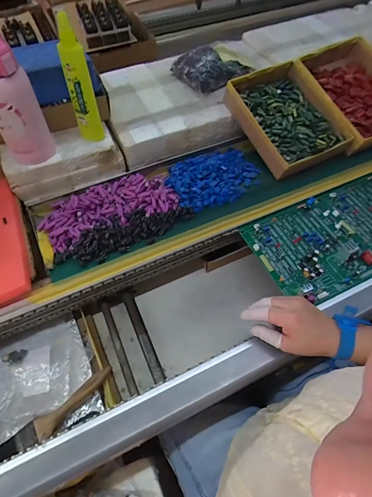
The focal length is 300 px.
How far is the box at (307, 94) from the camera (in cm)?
64.8
